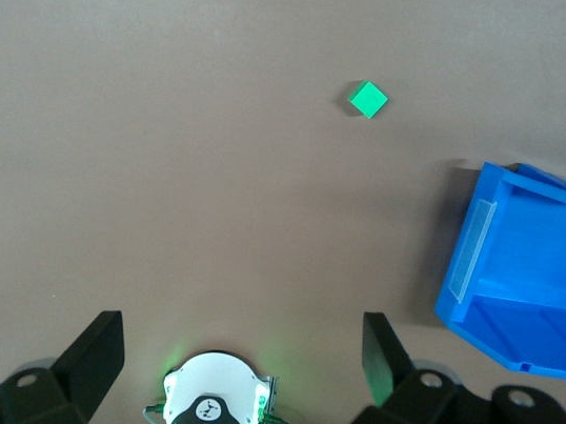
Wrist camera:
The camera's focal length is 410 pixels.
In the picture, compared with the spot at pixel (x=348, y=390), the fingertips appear higher.
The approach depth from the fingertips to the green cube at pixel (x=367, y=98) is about 37.9 centimetres.
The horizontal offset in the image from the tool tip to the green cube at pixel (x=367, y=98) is 13.7 centimetres to the right.
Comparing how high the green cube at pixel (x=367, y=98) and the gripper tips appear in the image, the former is higher.
